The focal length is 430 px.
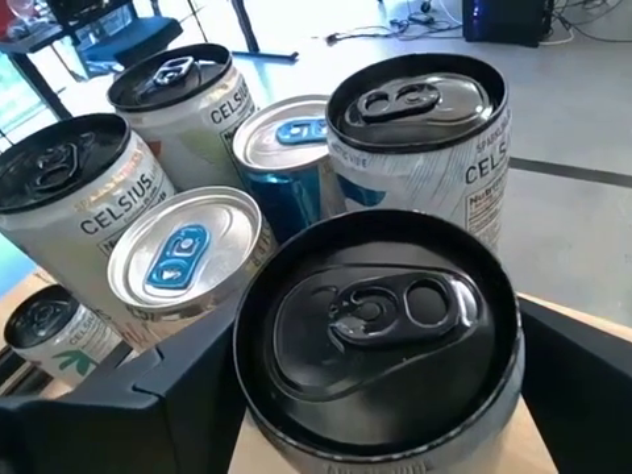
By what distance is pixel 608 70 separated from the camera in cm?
198.6

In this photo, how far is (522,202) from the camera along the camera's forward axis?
156.8 centimetres

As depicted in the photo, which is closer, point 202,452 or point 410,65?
point 202,452

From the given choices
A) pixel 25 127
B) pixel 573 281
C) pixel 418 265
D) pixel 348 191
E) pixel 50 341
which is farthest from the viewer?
pixel 25 127

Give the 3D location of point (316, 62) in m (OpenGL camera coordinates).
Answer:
(0.011, 1.133, -2.774)

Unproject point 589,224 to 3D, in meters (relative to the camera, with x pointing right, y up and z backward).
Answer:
(0.963, 0.044, -1.422)

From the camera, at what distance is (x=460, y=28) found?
264.8 centimetres

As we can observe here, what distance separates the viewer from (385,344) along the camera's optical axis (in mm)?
76

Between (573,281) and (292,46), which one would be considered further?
(292,46)

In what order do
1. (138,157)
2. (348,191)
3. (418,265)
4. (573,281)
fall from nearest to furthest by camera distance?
(418,265) < (348,191) < (138,157) < (573,281)

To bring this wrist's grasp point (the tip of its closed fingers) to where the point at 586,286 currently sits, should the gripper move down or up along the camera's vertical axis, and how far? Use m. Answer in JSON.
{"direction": "down", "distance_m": 0.137}

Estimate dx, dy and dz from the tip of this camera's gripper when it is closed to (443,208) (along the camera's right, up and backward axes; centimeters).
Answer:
(1.7, 2.6, -1.1)

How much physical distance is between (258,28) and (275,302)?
3.648m

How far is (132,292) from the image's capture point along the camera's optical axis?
134mm

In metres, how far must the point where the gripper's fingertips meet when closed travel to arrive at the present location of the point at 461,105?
0.061

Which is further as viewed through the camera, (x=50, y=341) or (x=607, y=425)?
(x=50, y=341)

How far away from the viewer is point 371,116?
124 mm

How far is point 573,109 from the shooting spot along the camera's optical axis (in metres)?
1.847

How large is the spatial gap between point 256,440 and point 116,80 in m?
0.187

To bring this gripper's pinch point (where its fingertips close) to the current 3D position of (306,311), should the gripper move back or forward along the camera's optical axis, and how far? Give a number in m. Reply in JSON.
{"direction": "back", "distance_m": 0.021}

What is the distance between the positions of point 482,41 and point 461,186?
280.7 cm

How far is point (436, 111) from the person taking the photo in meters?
0.120

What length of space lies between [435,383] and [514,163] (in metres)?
1.858

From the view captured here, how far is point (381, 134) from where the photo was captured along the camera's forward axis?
0.391ft

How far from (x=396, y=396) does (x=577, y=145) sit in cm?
199.1

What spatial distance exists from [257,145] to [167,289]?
70 mm

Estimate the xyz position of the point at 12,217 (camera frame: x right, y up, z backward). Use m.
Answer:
(-0.096, 0.006, -0.143)
